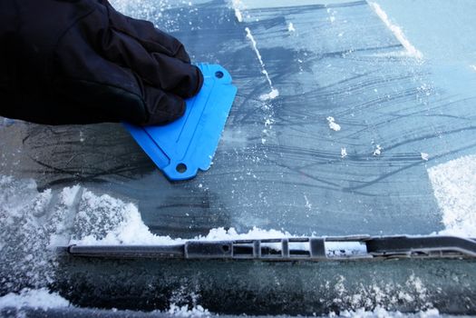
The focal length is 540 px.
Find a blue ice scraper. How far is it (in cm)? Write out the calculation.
Position in the image: (190, 128)
Edges: (160, 168), (230, 76)
Span in pixels = √((230 − 160)² + (168 − 76)²) = 116 px
Actual span ≈ 10.5 cm
Depth = focal length × actual span / span in pixels = 540 × 10.5 / 116 = 48.9 cm
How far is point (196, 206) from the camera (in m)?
0.467
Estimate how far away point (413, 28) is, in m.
0.573
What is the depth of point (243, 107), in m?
0.523
